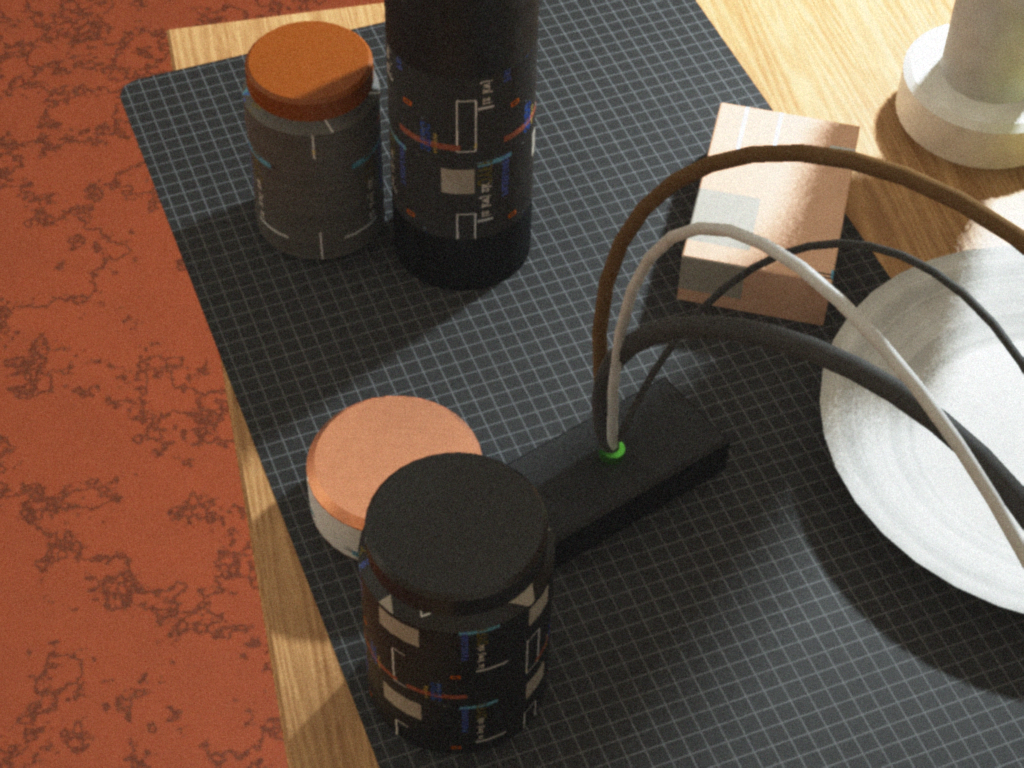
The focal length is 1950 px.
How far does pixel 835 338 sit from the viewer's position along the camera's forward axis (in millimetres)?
1012

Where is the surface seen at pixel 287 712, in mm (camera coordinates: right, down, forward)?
(-102, 150, 890)

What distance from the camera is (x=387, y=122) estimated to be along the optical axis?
114.7cm

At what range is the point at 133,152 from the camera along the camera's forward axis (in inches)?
90.01

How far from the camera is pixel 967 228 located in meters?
1.099

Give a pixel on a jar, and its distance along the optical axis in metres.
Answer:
[456, 601], 0.784 metres

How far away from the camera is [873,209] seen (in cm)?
110.7

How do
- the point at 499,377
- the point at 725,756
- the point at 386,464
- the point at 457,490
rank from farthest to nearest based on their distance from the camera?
1. the point at 499,377
2. the point at 386,464
3. the point at 725,756
4. the point at 457,490

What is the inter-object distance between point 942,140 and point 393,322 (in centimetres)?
33.7

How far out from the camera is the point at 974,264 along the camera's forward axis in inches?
41.39

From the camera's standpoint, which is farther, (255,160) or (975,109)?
(975,109)

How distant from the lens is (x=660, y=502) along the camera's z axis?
0.962 meters

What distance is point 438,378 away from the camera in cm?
102.0

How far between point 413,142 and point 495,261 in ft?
0.303

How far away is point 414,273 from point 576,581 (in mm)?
217

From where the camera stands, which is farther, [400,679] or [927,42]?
[927,42]

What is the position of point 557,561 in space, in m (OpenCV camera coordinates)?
(0.022, 0.085, 0.937)

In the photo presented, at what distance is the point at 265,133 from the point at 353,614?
25.7 cm
